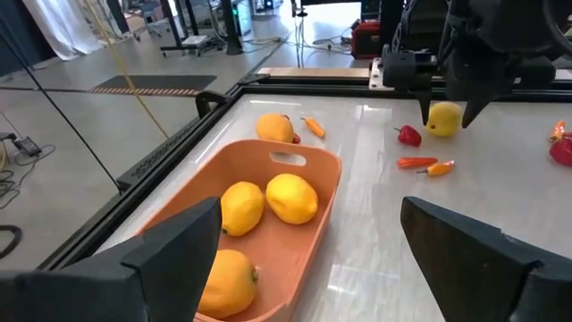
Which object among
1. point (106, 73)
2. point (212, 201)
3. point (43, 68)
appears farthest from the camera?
point (43, 68)

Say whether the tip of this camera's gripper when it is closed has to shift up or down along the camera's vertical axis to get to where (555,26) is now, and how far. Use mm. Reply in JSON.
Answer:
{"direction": "up", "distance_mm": 130}

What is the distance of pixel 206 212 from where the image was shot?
90 millimetres

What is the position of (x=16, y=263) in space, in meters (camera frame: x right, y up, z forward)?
(-1.364, -0.501, 1.440)

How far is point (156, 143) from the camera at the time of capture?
7.430 feet

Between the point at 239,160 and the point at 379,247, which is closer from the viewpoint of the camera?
the point at 379,247

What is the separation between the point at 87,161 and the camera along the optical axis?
216.0 centimetres

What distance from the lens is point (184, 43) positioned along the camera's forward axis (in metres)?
4.36

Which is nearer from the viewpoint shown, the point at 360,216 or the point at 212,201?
the point at 212,201

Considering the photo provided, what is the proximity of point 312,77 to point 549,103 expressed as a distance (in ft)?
1.47

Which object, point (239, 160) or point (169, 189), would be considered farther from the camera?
point (169, 189)

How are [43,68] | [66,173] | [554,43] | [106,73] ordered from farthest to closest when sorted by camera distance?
[43,68] → [106,73] → [66,173] → [554,43]

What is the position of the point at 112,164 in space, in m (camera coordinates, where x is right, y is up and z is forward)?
(-1.280, -0.004, 2.088)

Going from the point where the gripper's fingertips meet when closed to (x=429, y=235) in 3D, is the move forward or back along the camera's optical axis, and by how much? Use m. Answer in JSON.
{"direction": "back", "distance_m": 0.018}

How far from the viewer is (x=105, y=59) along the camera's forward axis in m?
4.53

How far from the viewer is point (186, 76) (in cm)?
347.8

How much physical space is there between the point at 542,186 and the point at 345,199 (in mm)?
238

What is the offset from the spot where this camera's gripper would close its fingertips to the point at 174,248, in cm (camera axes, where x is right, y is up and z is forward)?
(-3.8, -0.2, -3.8)

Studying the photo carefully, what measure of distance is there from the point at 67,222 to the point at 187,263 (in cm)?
201.6

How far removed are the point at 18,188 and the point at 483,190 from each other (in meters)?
2.63

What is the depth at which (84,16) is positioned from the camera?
4690 millimetres

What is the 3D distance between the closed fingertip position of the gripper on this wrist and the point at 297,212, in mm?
205

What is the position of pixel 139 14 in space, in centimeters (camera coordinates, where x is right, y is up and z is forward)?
(-274.4, 274.7, 529.6)

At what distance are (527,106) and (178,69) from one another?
3.90 metres

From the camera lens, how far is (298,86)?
653 millimetres

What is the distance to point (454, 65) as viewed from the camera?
0.31 meters
